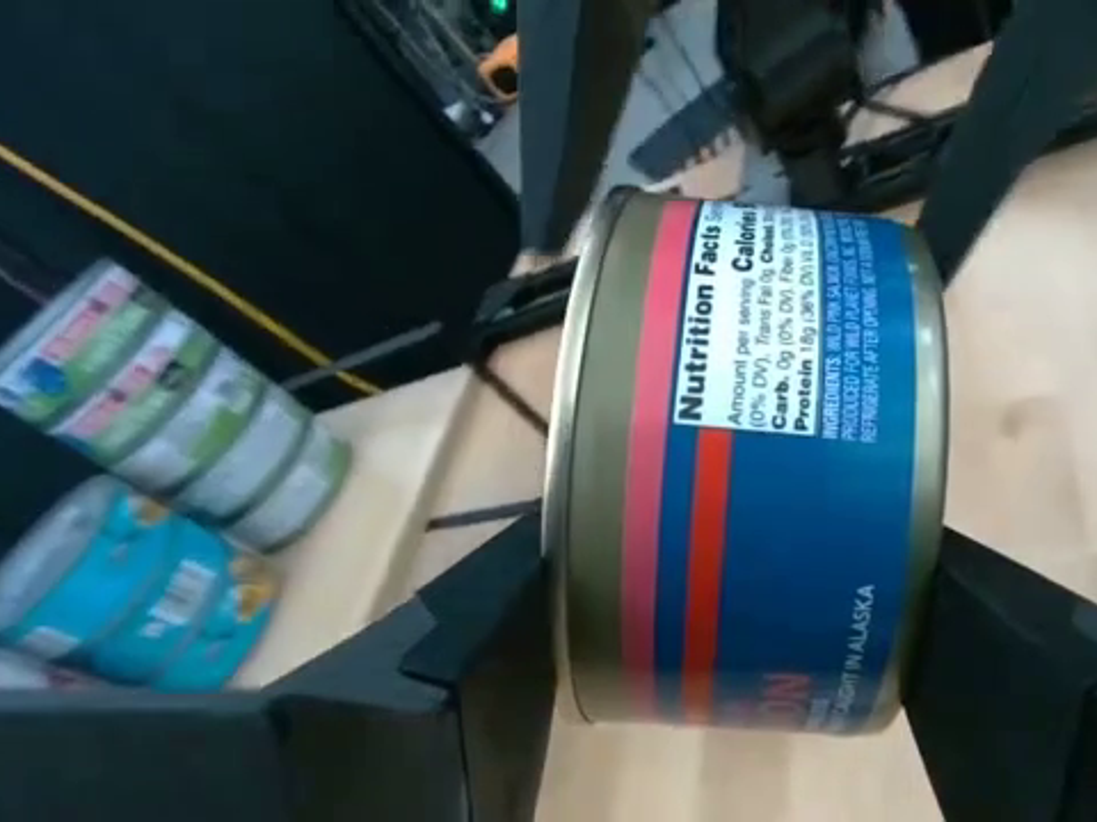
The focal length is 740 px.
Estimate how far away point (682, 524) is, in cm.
8.1
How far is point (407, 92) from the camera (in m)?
1.578
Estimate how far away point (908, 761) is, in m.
0.316
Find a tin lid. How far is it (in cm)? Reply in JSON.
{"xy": [42, 558], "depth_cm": 33.2}
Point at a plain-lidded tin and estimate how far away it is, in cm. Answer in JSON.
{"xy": [743, 498], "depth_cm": 8.1}
